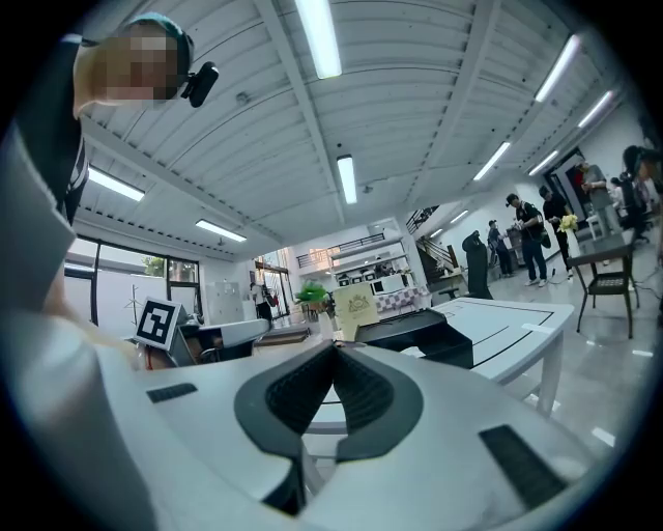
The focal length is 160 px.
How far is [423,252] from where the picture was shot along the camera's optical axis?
4.891 meters

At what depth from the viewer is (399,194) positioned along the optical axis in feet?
11.719

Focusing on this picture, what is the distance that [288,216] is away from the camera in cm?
351.6

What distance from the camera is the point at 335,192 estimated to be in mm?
2715

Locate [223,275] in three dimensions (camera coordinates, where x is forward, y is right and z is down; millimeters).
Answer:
(4279, -3343, 451)

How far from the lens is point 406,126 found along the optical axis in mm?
1671

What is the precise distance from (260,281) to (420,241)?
218.03 inches

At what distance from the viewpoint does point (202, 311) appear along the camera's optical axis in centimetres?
351.0

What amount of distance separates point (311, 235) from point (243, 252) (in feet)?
7.648

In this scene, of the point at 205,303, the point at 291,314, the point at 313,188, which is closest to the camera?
the point at 313,188

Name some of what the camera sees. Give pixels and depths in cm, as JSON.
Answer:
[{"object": "black box", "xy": [421, 335], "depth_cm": 34.0}]

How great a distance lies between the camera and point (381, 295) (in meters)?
2.370

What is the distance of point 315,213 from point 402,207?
7.817 ft

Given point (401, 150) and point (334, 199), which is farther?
point (334, 199)

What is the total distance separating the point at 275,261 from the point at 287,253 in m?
0.508

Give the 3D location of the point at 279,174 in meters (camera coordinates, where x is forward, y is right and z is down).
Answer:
(2.211, -0.814, -1.355)

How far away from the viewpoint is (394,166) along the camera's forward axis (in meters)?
2.536

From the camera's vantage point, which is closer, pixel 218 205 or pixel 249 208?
pixel 218 205
